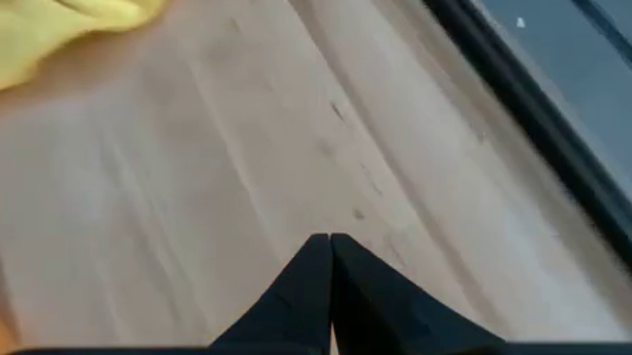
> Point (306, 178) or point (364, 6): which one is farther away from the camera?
Point (364, 6).
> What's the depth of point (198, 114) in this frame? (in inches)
Approx. 11.1 inches.
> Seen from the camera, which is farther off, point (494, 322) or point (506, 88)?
Point (506, 88).
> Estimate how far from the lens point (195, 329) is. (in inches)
Approx. 9.0 inches.
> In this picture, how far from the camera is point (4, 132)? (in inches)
Approx. 10.1 inches.
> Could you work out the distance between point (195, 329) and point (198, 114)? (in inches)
Approx. 5.1 inches.
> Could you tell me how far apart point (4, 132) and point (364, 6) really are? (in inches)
Approx. 10.2 inches.
